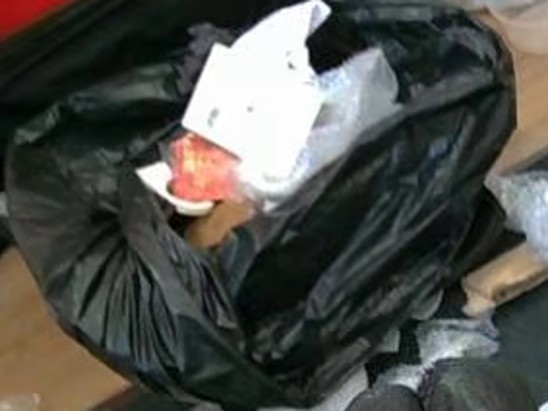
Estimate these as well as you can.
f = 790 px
> Depth reading at the point at (421, 64) (millimetres)? Format: JSON
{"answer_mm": 836}
> Which is nearer in depth, the point at (128, 200) or the point at (182, 156)? Format: JSON
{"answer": "point at (128, 200)"}
> Report the depth value at the point at (324, 382). (in millimetres) Format: JSON
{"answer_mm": 727}
> Depth to the point at (419, 223), please. (in millimetres) Format: JSON
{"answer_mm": 769}
> How far back from the lens is the point at (446, 270) (millimetres)? Format: JSON
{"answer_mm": 793}
> Where along the depth axis is the point at (339, 84), counting from the camera (millimetres)? Format: JSON
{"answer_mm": 814}
> How far is the point at (419, 223) away from the point at (446, 270) (millimetres)? Format: JSON
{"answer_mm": 63}
